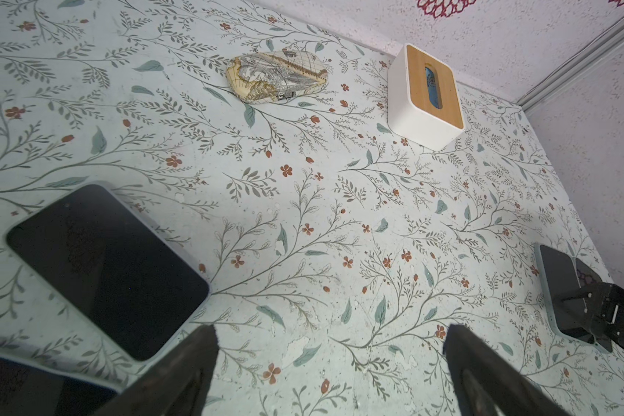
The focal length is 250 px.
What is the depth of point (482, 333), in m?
0.338
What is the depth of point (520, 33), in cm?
59.8
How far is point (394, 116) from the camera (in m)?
0.435
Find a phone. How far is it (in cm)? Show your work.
Position in the image: (99, 255)
Edges: (45, 207), (179, 328)
Size in the image = √((179 - 45)² + (328 - 207)²) = 181 px
Real size ≈ 14.6 cm
Depth = focal length × real size / size in the image = 250 × 14.6 / 181 = 20.2 cm
